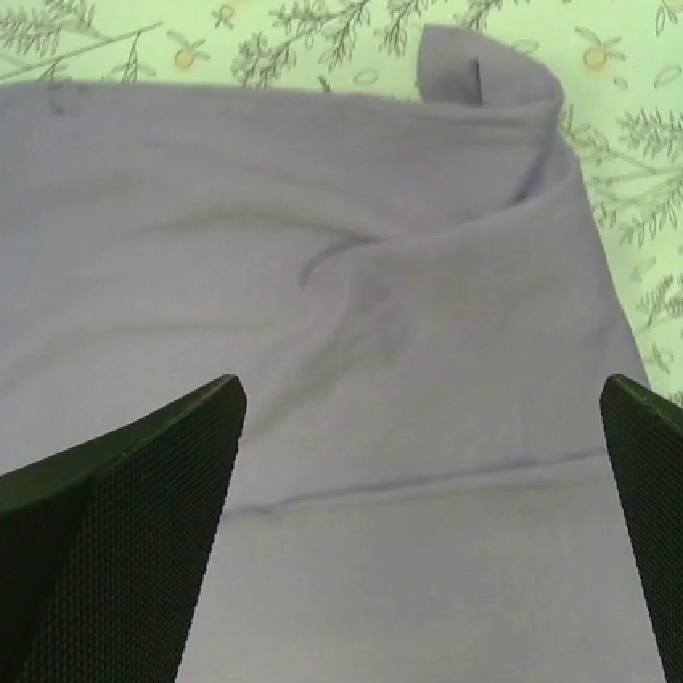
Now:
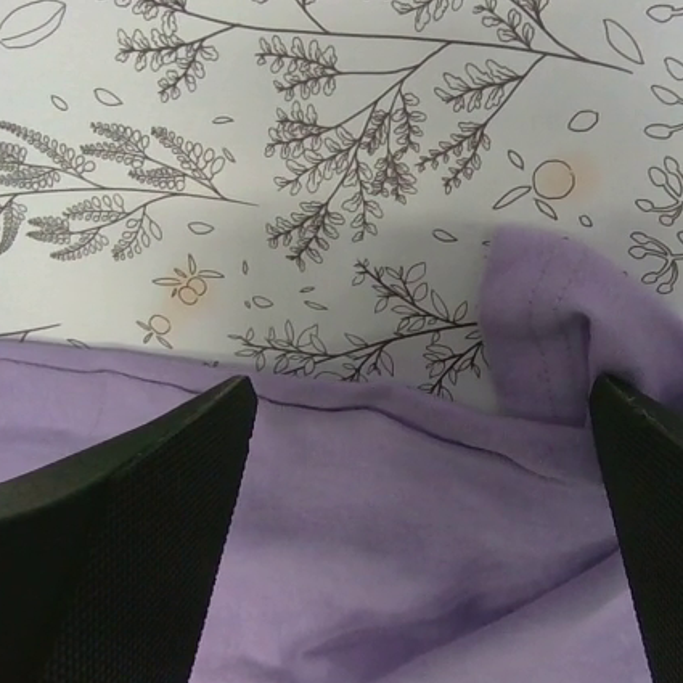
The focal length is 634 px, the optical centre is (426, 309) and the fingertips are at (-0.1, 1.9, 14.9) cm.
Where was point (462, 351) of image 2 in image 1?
[410, 1]
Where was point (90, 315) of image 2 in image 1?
[183, 13]
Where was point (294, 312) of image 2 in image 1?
out of view
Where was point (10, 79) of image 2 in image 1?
out of view
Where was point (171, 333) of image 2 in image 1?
[233, 17]
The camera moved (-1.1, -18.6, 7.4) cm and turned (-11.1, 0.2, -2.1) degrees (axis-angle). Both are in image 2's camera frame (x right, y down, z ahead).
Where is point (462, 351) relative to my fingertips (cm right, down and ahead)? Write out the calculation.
Match in image 1: (410, 1)
Lens distortion: small
With the camera's turn undone = (410, 1) rotated by (11.1, -0.2, 2.1) degrees = (421, -169)
Shift in y = -169 - 351 = -520 px
Pixels from centre = -169 - 309 = -478 px
Depth = (focal length * move down - pixels from centre * move ahead) / shift = (634 * (-18.6) - (-478) * 7.4) / (-520) = (-11792.4 - (-3537.2)) / (-520) = -8255.2 / (-520) = 15.9 cm
Right of the camera = (x - centre x) * depth / focal length = (462 - 426) * 15.9 / 634 = 0.9 cm
Down from the camera = (y - centre y) * depth / focal length = (351 - 309) * 15.9 / 634 = 1.1 cm
Offset = (right, down, depth) - fingertips = (0.9, 1.1, 15.9) - (-0.1, 1.9, 14.9) = (1.0, -0.8, 1.0) cm
Between the fingers? maybe
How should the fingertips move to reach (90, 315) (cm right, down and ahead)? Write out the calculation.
Match in image 1: (183, 13)
Lens distortion: small
With the camera's turn undone = (183, 13) rotated by (11.1, -0.2, 2.1) degrees = (165, -165)
Shift in y = -165 - 315 = -480 px
Pixels from centre = -165 - 309 = -474 px
Depth = (focal length * move down - pixels from centre * move ahead) / shift = (634 * (-18.6) - (-474) * 7.4) / (-480) = (-11792.4 - (-3507.6)) / (-480) = -8284.8 / (-480) = 17.3 cm
Right of the camera = (x - centre x) * depth / focal length = (90 - 426) * 17.3 / 634 = -9.2 cm
Down from the camera = (y - centre y) * depth / focal length = (315 - 309) * 17.3 / 634 = 0.2 cm
Offset = (right, down, depth) - fingertips = (-9.2, 0.2, 17.3) - (-0.1, 1.9, 14.9) = (-9.1, -1.7, 2.4) cm
Between the fingers? no
